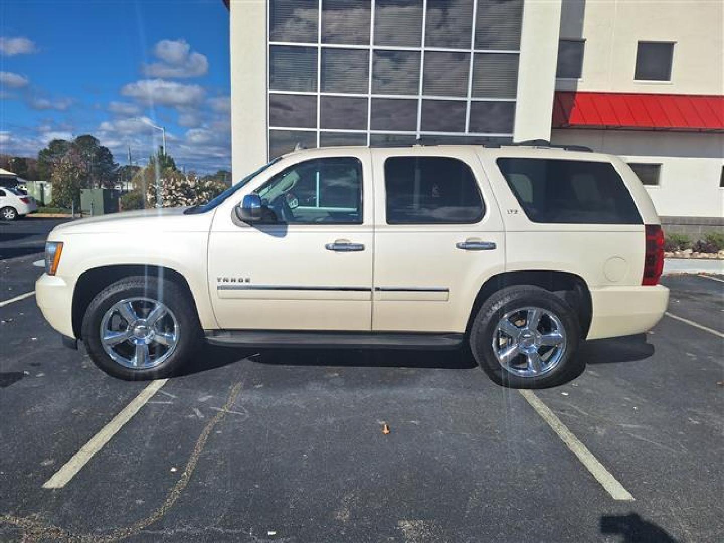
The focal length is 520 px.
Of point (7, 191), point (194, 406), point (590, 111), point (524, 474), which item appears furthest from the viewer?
point (7, 191)

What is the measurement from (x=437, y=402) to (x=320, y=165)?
7.03ft

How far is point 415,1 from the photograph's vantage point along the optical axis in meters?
12.2

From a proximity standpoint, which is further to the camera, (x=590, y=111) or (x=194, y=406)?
(x=590, y=111)

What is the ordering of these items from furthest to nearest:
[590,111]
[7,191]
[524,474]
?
[7,191], [590,111], [524,474]

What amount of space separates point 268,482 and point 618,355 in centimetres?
400

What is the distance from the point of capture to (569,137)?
1452 cm

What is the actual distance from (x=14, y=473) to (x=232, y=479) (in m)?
1.24

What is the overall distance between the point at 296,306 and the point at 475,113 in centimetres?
999

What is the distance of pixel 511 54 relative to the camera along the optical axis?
12492 millimetres

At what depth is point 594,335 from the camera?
14.1 feet

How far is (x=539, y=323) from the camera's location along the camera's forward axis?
429 centimetres

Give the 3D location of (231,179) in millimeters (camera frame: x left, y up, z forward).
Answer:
(3274, 2303, 13008)

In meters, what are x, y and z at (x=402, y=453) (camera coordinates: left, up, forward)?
(-0.26, -1.15, 3.27)

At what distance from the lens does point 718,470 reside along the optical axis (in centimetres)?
316

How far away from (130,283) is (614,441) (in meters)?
3.79

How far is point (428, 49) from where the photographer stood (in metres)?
12.3

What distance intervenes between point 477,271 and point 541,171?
1.04 metres

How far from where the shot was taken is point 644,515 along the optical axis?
2701 mm

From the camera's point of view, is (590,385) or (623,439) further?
(590,385)

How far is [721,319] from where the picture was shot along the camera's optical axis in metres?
7.04

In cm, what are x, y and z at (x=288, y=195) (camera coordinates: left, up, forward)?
(62, 64, 436)
